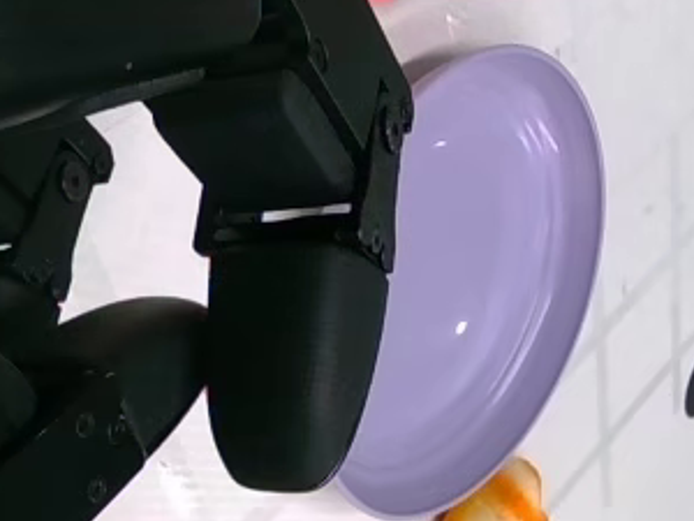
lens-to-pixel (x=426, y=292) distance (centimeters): 40.0
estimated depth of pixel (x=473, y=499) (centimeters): 45.9
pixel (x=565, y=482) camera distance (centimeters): 56.9
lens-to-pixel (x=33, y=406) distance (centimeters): 9.8
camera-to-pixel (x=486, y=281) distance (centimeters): 43.3
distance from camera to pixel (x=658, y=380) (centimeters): 63.4
